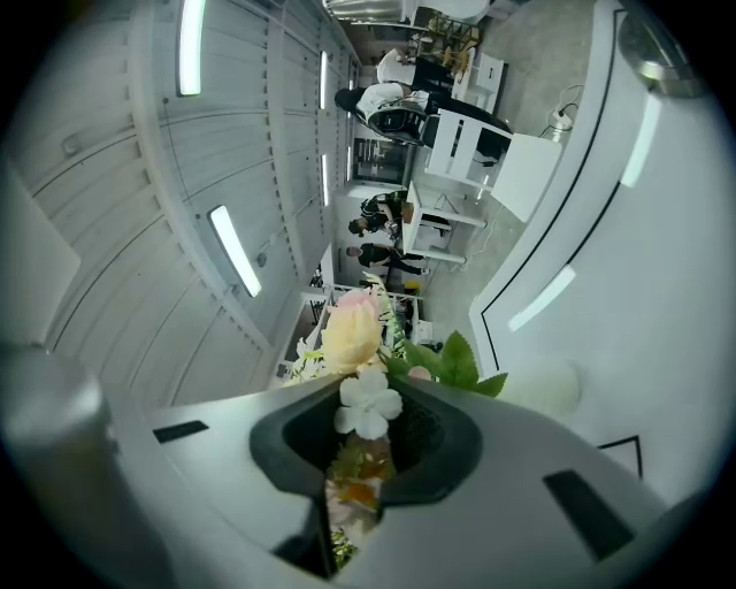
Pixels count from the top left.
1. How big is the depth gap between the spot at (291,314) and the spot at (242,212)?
1.58 m
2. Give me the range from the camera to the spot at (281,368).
2.41 m
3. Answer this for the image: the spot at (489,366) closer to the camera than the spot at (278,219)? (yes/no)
yes
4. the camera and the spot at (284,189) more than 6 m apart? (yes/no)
no
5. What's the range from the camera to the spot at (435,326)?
2.55 m
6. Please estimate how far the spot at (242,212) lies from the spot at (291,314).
2.20 m
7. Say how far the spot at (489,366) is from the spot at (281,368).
2.84 m
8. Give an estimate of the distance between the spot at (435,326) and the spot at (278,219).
3.23 m
